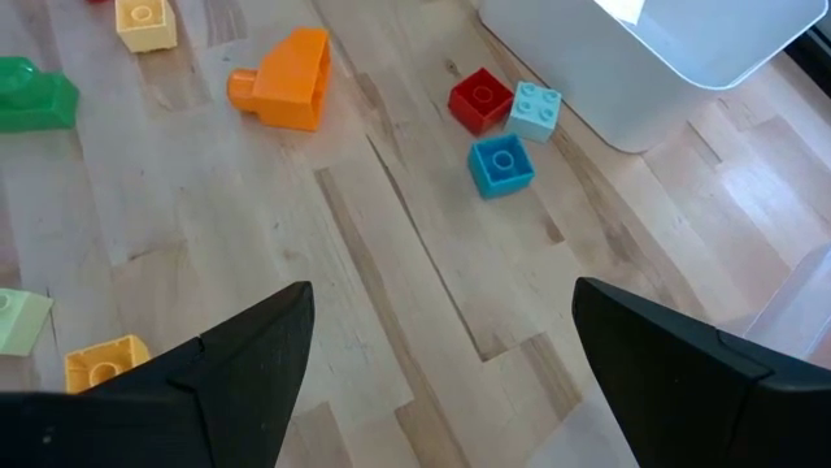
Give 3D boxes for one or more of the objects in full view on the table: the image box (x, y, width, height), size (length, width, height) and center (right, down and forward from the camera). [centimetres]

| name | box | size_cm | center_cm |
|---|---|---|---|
| orange toy block | [227, 27, 104, 104] | [6.4, 6.0, 3.1] | [-9.0, -10.4, 28.5] |
| light blue toy block | [469, 134, 66, 65] | [3.9, 3.8, 2.3] | [5.4, -4.1, 27.8] |
| red toy block | [448, 68, 65, 67] | [3.6, 3.5, 2.3] | [4.5, -8.9, 29.6] |

